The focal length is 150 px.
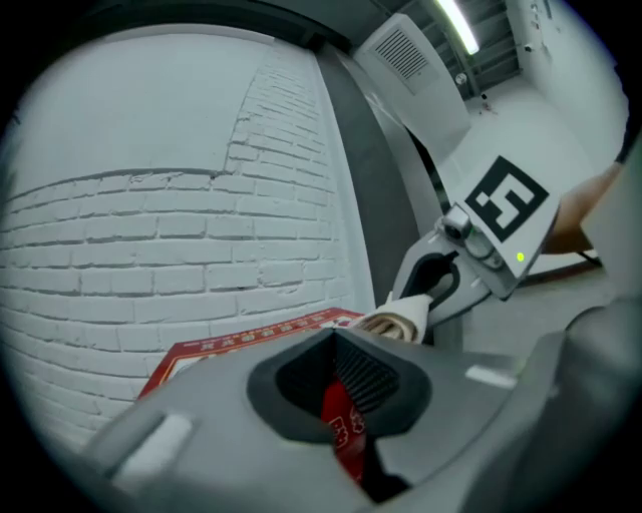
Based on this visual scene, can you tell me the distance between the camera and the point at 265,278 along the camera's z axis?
0.36 meters

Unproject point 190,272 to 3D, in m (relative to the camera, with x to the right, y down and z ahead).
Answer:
(-0.297, 0.038, 0.268)

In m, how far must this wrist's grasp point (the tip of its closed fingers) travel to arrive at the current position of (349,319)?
0.19

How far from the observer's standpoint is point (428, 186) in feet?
1.77

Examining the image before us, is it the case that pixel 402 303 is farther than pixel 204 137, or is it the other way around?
pixel 204 137

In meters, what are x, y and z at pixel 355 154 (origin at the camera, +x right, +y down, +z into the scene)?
(0.123, -0.401, 0.532)

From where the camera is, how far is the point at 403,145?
0.50m

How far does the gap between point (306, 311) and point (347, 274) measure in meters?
0.19

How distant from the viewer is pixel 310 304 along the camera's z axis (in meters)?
0.41

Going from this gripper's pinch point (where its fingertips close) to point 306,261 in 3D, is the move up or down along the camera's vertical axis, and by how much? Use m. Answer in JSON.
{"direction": "up", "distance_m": 0.036}

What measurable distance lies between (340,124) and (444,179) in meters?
2.38

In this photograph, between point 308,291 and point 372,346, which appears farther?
point 308,291

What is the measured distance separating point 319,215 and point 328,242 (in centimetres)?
9.4

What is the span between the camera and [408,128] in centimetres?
165.7

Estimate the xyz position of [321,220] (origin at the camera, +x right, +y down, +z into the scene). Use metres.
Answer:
(-0.010, -0.112, 0.486)

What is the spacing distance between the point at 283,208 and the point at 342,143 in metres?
0.45

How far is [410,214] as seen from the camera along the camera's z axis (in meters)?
0.38

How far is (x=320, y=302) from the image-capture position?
1.405 ft

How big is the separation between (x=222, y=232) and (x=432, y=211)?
678 millimetres

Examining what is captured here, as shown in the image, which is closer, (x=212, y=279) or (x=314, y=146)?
(x=212, y=279)

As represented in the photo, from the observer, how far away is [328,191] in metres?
0.53

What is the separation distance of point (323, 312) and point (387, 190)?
40.0 cm

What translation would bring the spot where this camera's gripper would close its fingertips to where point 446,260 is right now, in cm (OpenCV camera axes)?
(12.2, -4.8, 2.5)

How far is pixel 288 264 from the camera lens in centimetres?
39.9

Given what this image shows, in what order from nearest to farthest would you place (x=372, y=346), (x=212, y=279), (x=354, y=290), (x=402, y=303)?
(x=372, y=346) → (x=402, y=303) → (x=212, y=279) → (x=354, y=290)

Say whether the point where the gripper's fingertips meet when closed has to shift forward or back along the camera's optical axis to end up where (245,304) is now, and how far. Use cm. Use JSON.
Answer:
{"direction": "forward", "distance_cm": 21.1}

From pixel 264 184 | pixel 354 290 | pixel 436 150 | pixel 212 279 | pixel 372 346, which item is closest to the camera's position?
pixel 372 346
